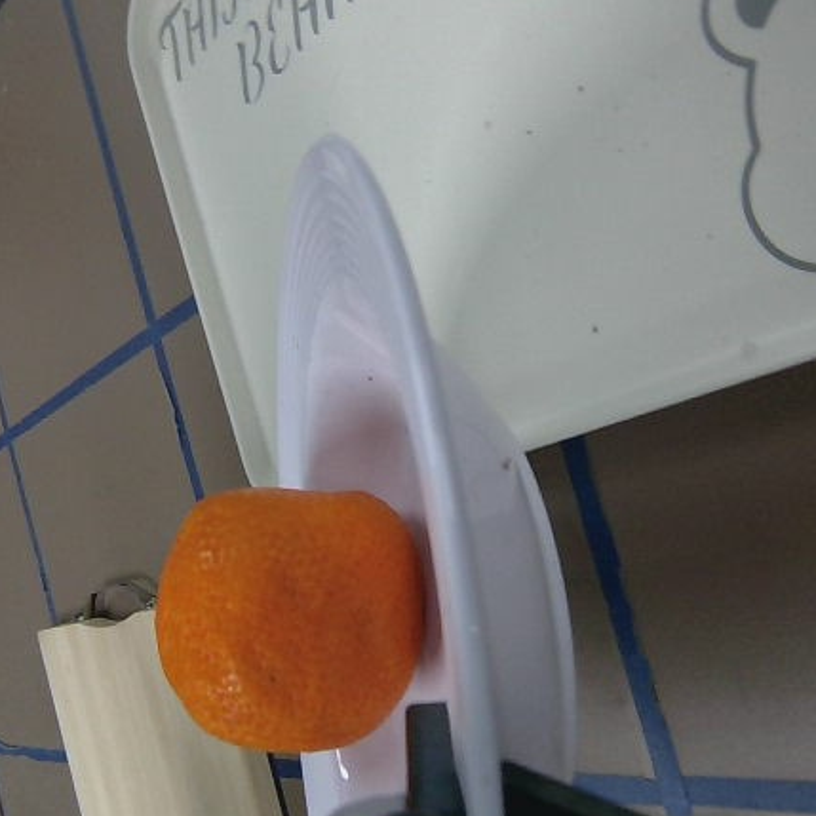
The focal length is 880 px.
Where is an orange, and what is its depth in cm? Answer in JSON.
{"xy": [290, 592], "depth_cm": 18.0}
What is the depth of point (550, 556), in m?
0.24
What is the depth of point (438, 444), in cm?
12.4
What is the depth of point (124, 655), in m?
0.55
